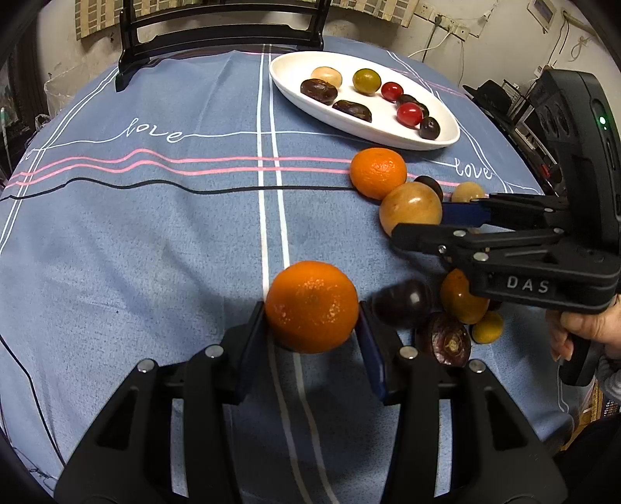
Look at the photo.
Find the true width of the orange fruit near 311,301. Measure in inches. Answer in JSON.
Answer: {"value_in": 1.7}
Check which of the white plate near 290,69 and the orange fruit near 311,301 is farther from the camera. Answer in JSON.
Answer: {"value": "white plate"}
